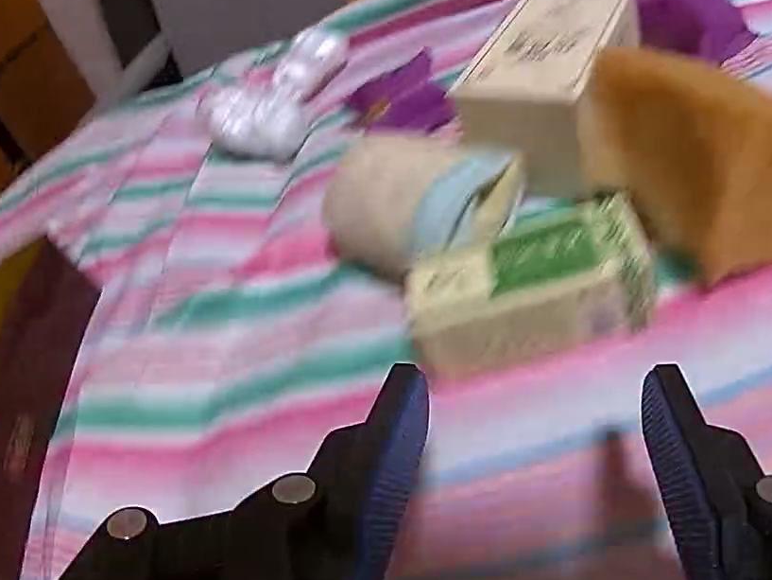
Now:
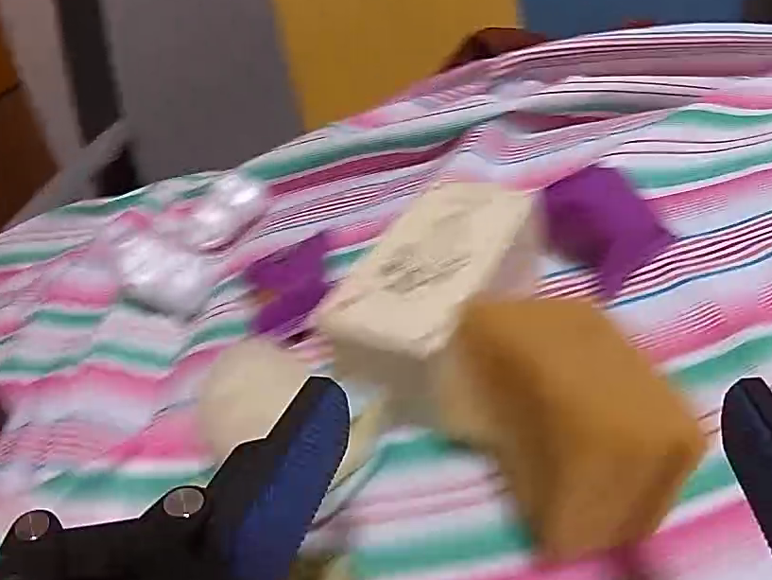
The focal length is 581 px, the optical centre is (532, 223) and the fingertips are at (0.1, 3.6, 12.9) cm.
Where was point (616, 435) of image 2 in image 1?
[769, 122]
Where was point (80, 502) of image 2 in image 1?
[200, 327]
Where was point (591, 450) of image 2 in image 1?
[747, 138]
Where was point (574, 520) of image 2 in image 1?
[732, 219]
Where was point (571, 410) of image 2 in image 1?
[723, 107]
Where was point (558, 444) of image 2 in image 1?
[714, 139]
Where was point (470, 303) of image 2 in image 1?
[601, 56]
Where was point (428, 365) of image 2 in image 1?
[573, 110]
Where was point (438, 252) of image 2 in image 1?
[560, 29]
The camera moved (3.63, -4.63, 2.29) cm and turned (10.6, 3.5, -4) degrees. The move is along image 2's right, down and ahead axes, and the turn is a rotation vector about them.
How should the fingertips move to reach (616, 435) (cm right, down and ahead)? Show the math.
Match in image 1: (769, 122)
Lens distortion: too large to triangulate
Estimated depth: about 13.5 cm
Right of the camera: about 2.1 cm
Down from the camera: about 5.2 cm
From the fingertips = (right, down, depth) - fingertips = (2.1, 5.2, 13.5) - (0.1, 3.6, 12.9) = (2.0, 1.6, 0.6) cm
Between the fingers? maybe
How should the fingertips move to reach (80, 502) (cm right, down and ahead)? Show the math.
Match in image 1: (200, 327)
Lens distortion: too large to triangulate
Estimated depth: about 17.0 cm
Right of the camera: about -19.3 cm
Down from the camera: about 12.0 cm
From the fingertips = (right, down, depth) - fingertips = (-19.3, 12.0, 17.0) - (0.1, 3.6, 12.9) = (-19.4, 8.4, 4.1) cm
Between the fingers? no
